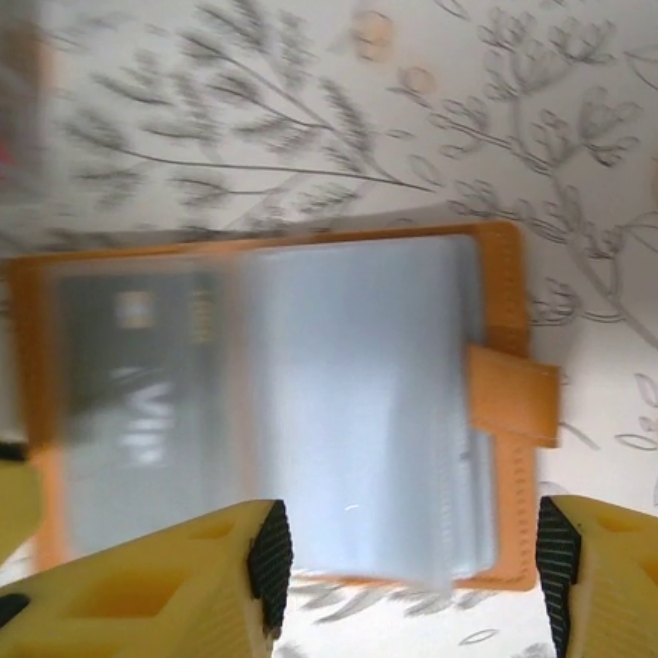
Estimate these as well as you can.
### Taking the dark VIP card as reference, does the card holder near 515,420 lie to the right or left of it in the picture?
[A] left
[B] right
B

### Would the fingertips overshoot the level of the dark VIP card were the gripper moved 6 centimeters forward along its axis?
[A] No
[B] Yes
A

